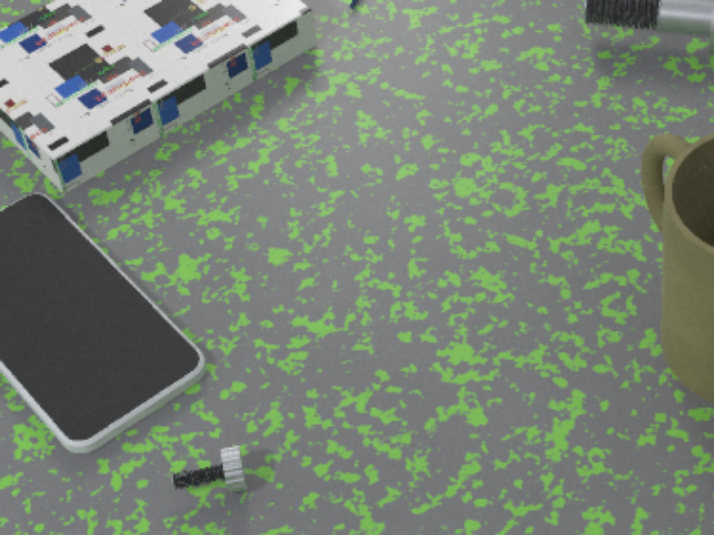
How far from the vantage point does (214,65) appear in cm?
94.5

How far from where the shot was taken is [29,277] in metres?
0.88

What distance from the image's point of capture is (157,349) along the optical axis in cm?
84.3

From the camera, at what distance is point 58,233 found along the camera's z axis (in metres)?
0.90

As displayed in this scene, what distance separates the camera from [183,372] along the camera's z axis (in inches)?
32.77

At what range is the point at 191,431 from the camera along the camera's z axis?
0.82 m

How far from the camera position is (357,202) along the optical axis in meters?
0.90
